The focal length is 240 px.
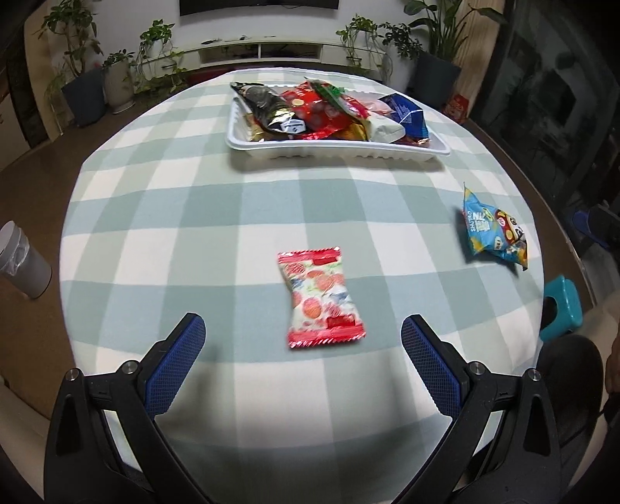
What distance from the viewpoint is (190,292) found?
15.2cm

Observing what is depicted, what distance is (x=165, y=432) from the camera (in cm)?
9.5

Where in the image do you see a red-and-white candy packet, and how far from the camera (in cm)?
(320,299), 14.5 cm

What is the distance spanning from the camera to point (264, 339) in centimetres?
13.9

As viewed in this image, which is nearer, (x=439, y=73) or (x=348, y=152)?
(x=348, y=152)

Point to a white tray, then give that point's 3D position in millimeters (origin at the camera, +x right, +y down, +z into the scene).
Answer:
[341, 148], at (41, -105, 237)

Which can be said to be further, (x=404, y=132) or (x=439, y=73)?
(x=439, y=73)

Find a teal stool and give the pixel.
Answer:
(561,310)

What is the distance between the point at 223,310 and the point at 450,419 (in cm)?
17.4

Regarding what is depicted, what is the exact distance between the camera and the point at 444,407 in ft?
0.198

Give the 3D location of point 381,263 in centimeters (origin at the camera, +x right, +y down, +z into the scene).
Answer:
(6.1, 1.2, 17.8)

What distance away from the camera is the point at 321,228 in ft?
0.631

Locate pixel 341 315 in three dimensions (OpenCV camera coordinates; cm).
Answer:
(2.4, 4.1, 14.1)

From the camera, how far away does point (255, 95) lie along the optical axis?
237 mm

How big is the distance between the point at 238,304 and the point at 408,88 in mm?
2424

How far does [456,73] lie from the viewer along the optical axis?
1389 mm

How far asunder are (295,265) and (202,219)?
91 millimetres

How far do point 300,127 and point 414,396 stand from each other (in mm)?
252

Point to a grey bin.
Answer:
[23, 259]

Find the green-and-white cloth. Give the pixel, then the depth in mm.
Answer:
(217, 202), 200 mm

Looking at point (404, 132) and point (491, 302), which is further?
point (404, 132)

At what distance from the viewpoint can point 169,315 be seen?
0.140m
